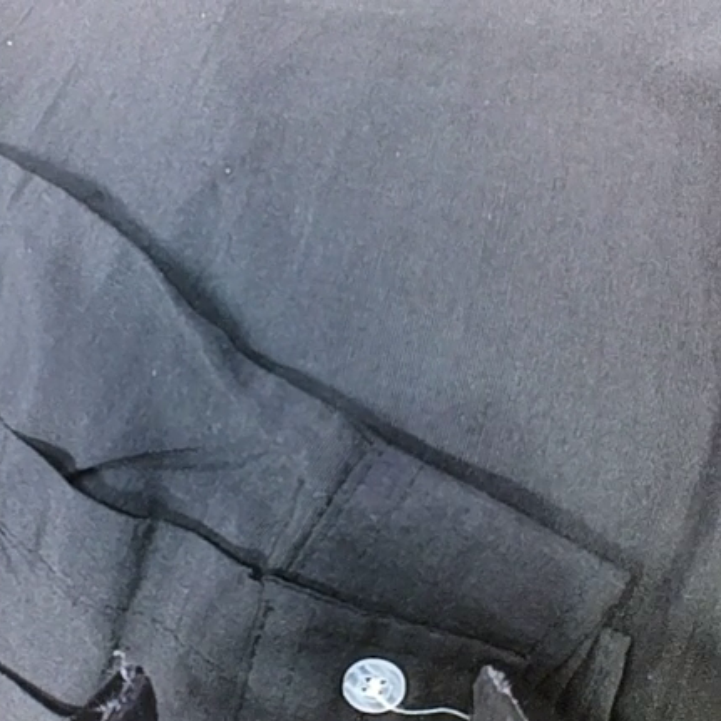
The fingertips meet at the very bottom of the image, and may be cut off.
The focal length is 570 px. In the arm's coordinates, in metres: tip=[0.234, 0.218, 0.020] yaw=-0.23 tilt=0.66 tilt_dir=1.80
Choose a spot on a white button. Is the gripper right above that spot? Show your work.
White button: pixel (373, 683)
Spot straight below the gripper: (326, 688)
Error right in the picture ≈ 0.010 m
Error up in the picture ≈ 0.002 m
Picture right, in the arm's axes = (cos(yaw), sin(yaw)) = (cos(-0.23), sin(-0.23)) = (0.974, -0.228)
Picture up, in the arm's axes = (-sin(yaw), cos(yaw)) = (0.228, 0.974)
Move = error right · picture right + error up · picture up = 0.010 · (0.974, -0.228) + 0.002 · (0.228, 0.974) = (0.010, 0.000) m
New position = tip + move = (0.234, 0.218) + (0.010, 0.000) = (0.244, 0.218) m
Distance to move = √(0.010² + 0.000²) = 0.010 m
Lined up (within 0.02 m)? 0.010 < 0.02, so yes
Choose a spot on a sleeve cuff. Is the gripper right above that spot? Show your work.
Sleeve cuff: pixel (465, 577)
Spot straight below the gripper: (326, 688)
Error right in the picture ≈ 0.027 m
Error up in the picture ≈ 0.023 m
Picture right, in the arm's axes = (cos(yaw), sin(yaw)) = (cos(-0.23), sin(-0.23)) = (0.974, -0.228)
Picture up, in the arm's axes = (-sin(yaw), cos(yaw)) = (0.228, 0.974)
Move = error right · picture right + error up · picture up = 0.027 · (0.974, -0.228) + 0.023 · (0.228, 0.974) = (0.032, 0.016) m
New position = tip + move = (0.234, 0.218) + (0.032, 0.016) = (0.266, 0.234) m
Distance to move = √(0.032² + 0.016²) = 0.036 m
Lined up (within 0.02 m)? 0.036 ≥ 0.02, so no
